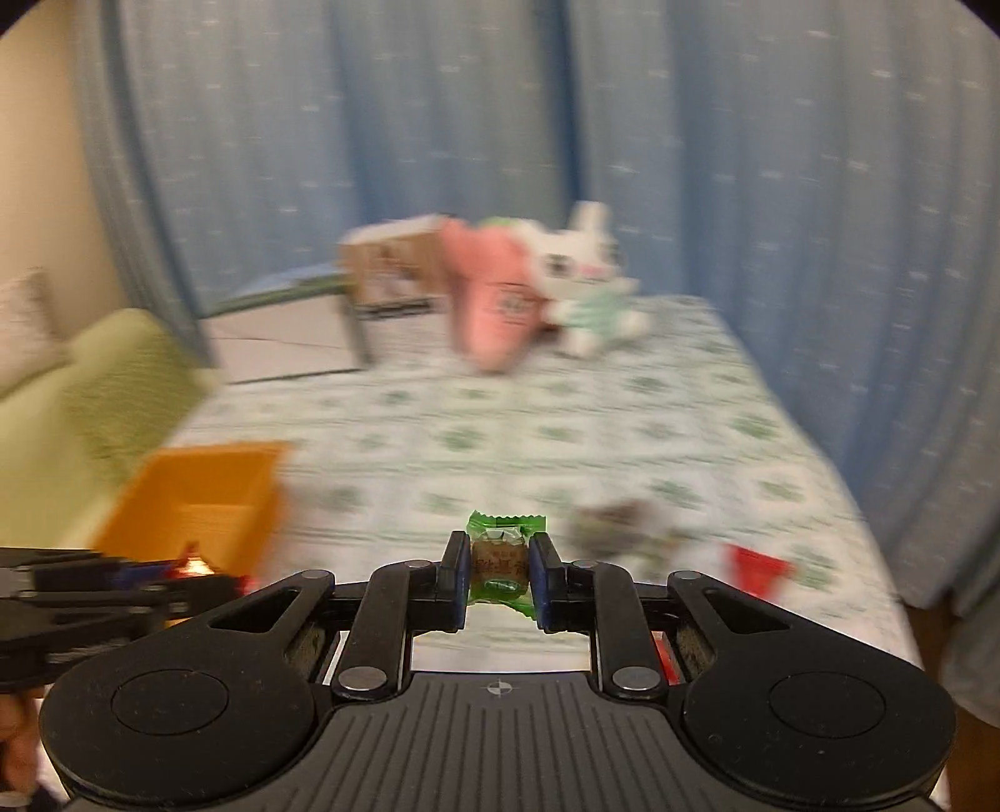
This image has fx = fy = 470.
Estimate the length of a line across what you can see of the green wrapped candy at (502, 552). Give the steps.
Physical size: about 2.8 cm
Endpoints: (495, 604), (507, 516)
Size in pixels = sqrt((507 - 495)^2 + (604 - 516)^2) = 89 px
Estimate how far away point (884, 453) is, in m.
0.795
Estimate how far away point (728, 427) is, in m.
0.435
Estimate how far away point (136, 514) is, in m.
0.395
